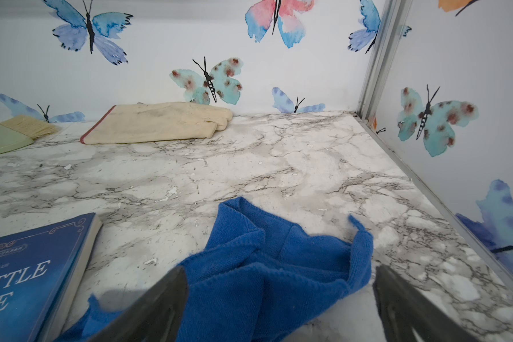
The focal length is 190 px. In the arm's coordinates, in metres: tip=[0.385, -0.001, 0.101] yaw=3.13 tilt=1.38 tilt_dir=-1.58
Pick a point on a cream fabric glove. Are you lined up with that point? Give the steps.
Cream fabric glove: at (156, 123)
Going straight down, the gripper lands at: (273, 323)
Error right in the picture ≈ -0.224 m
Error up in the picture ≈ 0.286 m
Picture right, in the arm's axes = (cos(yaw), sin(yaw)) = (cos(3.13), sin(3.13)) = (-1.000, 0.012)
Picture up, in the arm's axes = (-sin(yaw), cos(yaw)) = (-0.012, -1.000)
Move = error right · picture right + error up · picture up = -0.224 · (-1.000, 0.012) + 0.286 · (-0.012, -1.000) = (0.221, -0.289) m
Target = tip + move = (0.385, -0.001) + (0.221, -0.289) = (0.606, -0.290) m
Length of the move = √(0.221² + (-0.289)²) = 0.364 m
Lined up (within 0.02 m)? 0.364 ≥ 0.02, so no
